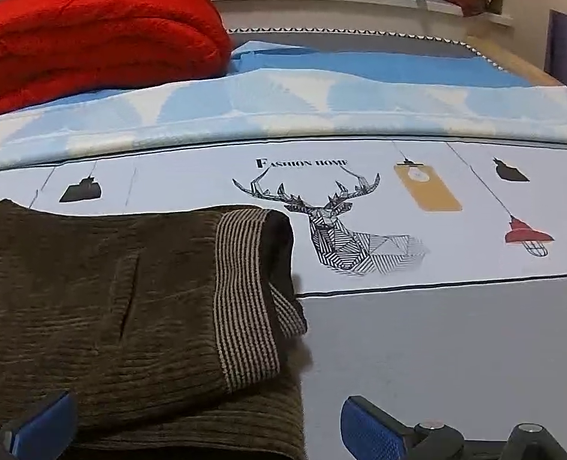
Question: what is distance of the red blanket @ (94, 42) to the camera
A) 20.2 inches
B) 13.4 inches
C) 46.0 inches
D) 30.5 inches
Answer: D

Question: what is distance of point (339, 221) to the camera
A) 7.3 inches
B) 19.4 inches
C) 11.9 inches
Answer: B

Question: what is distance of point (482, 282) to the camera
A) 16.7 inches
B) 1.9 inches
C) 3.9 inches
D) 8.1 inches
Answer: A

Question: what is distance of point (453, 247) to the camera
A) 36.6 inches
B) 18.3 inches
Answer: B

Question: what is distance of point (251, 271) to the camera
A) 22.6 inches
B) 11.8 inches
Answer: B

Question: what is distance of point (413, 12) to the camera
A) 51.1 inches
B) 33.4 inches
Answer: A

